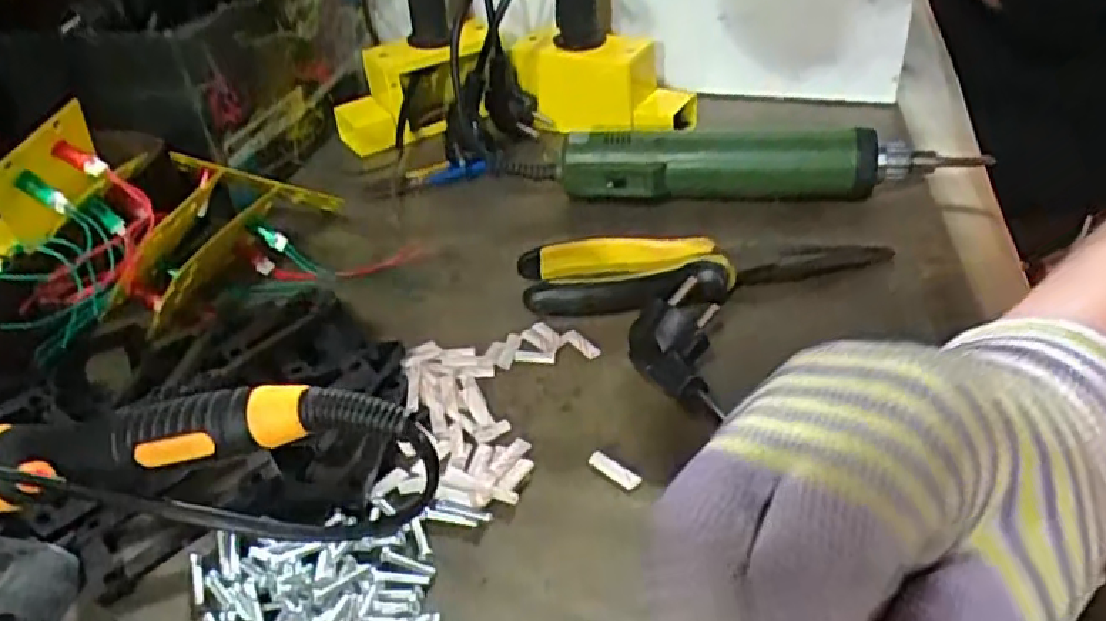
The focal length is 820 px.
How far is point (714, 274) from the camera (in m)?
0.416
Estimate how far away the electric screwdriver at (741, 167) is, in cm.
49.5
